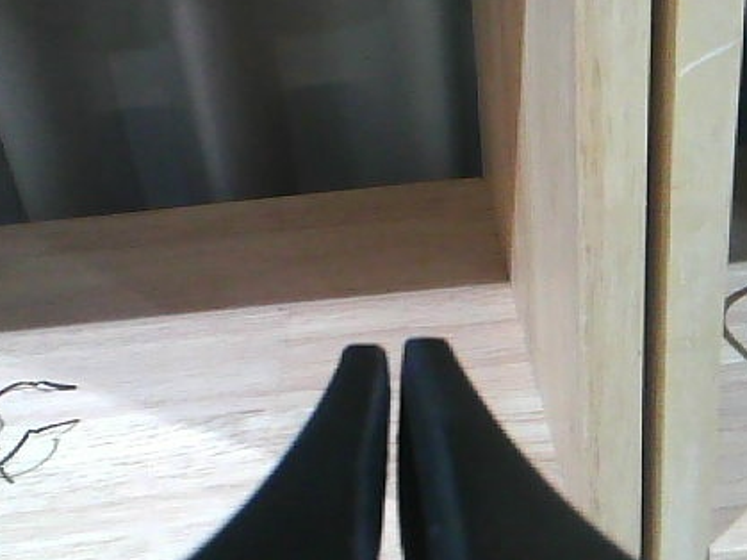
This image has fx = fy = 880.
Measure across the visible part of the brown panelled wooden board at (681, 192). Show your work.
True size: about 2.0 cm
Endpoints: (651, 192), (729, 194)
Size in the image = sqrt((729 - 651)^2 + (194 - 192)^2) = 78 px
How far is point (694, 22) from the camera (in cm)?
21.7
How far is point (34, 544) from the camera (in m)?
0.32
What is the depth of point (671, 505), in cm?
28.2
